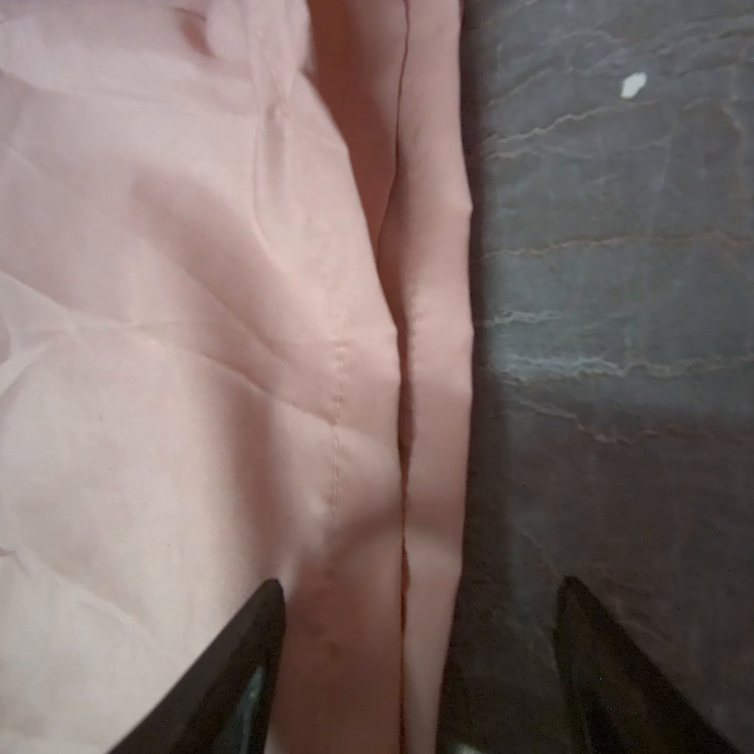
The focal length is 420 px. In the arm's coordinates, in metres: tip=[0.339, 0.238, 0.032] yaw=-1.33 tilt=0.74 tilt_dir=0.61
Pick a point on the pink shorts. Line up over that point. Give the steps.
Pink shorts: pixel (80, 328)
Where the gripper would land: (426, 590)
Error right in the picture: about -0.101 m
Error up in the picture: about 0.068 m
Picture right, in the arm's axes = (cos(yaw), sin(yaw)) = (cos(-1.33), sin(-1.33)) = (0.238, -0.971)
Picture up, in the arm's axes = (-sin(yaw), cos(yaw)) = (0.971, 0.238)
Move = error right * picture right + error up * picture up = -0.101 * (0.238, -0.971) + 0.068 * (0.971, 0.238) = (0.042, 0.114) m
Goal = tip + move = (0.339, 0.238) + (0.042, 0.114) = (0.381, 0.352) m
Distance to move = sqrt(0.042^2 + 0.114^2) = 0.121 m
Lined up before moving (within 0.02 m)? 0.121 >= 0.02, so no
